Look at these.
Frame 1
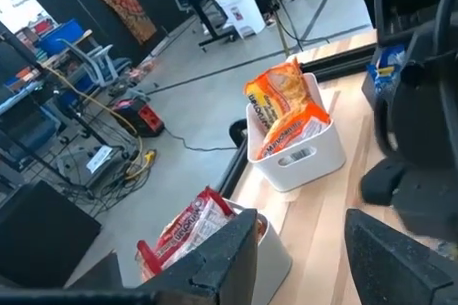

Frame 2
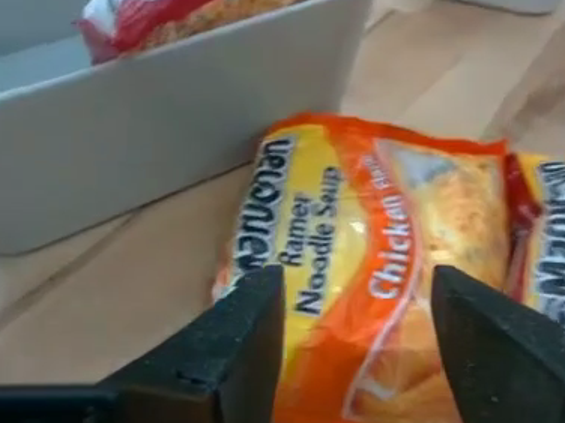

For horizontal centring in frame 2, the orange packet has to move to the left.
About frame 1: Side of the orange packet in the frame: right.
